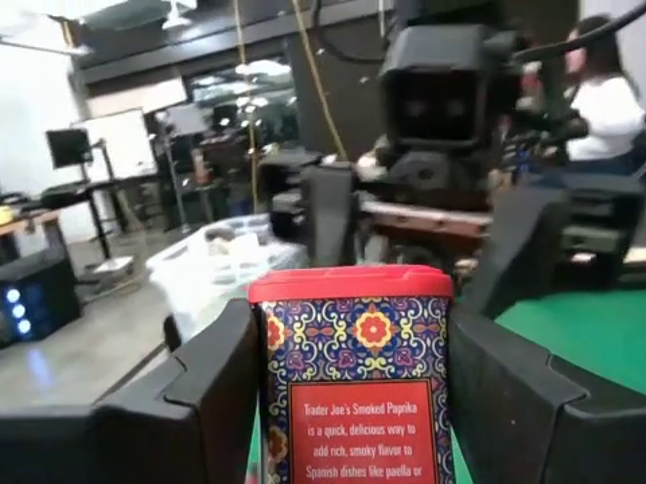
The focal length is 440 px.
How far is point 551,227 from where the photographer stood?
19.3 cm

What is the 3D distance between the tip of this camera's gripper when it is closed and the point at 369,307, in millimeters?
21

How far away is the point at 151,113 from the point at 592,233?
5308mm

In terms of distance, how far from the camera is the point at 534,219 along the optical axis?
18.9cm

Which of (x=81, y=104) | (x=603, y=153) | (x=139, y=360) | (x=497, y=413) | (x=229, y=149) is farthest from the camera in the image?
(x=81, y=104)

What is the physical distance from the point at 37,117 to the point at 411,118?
5.111 metres

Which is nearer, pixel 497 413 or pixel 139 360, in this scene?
pixel 497 413

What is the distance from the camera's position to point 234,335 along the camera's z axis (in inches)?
3.17

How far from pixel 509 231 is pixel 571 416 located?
14.4cm

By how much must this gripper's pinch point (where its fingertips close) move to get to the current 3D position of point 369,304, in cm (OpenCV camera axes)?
(0.4, -0.7, -2.0)

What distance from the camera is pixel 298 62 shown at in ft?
14.970

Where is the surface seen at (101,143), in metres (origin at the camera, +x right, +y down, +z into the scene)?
(-2.054, -0.917, 3.938)

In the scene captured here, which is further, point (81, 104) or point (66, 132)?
point (81, 104)

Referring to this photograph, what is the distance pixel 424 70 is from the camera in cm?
19.9

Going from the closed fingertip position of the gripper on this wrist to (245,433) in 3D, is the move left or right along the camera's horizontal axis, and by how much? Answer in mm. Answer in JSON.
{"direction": "left", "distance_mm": 20}

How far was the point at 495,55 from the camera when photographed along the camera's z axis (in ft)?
0.644

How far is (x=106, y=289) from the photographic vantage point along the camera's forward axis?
3.734 metres

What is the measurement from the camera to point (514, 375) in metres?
0.068

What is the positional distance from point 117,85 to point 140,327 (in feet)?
11.007

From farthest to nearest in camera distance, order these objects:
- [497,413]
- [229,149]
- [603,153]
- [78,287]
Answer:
[229,149]
[78,287]
[603,153]
[497,413]

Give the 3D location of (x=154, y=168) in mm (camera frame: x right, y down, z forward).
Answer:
(-1914, -829, 4845)

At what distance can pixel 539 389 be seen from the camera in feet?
0.209

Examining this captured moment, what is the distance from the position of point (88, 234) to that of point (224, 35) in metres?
2.651

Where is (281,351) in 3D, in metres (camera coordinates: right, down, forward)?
(-0.009, 0.023, 0.090)

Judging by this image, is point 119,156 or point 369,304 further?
point 119,156

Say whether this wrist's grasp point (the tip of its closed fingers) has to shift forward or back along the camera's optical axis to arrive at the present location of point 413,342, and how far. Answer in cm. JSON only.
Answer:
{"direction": "back", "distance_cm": 2.0}

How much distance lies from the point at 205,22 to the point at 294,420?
5455 millimetres
